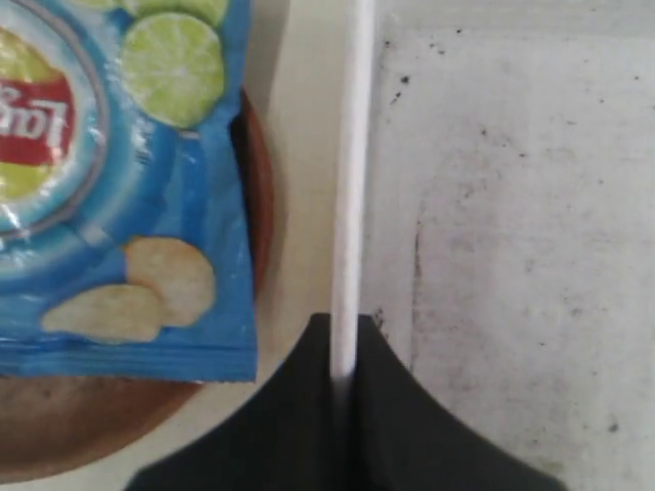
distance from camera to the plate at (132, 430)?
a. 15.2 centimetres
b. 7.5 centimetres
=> a
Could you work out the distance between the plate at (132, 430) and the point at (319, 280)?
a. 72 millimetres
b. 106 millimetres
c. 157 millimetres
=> a
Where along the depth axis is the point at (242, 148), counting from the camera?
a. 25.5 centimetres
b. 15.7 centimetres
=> b
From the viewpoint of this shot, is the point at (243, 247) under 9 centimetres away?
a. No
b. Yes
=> a
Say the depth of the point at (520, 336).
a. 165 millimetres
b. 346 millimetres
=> a
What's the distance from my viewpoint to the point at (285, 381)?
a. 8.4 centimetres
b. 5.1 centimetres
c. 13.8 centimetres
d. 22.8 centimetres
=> a
